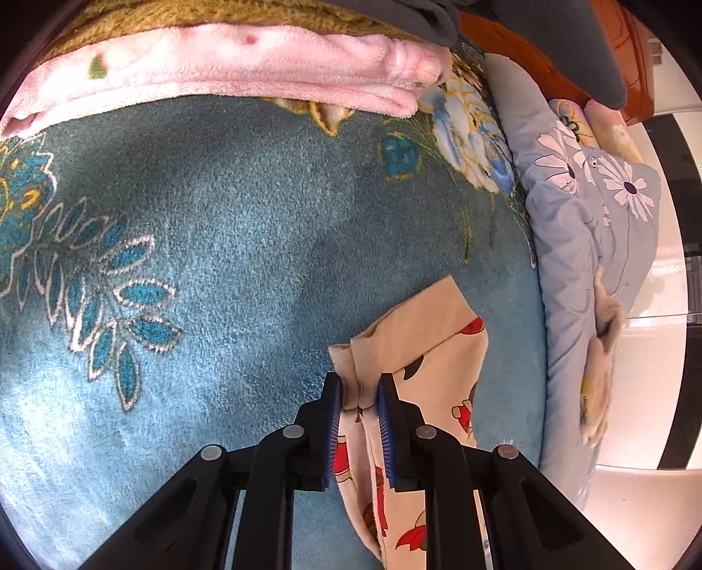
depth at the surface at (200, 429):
9.2cm
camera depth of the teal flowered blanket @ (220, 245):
10.4cm
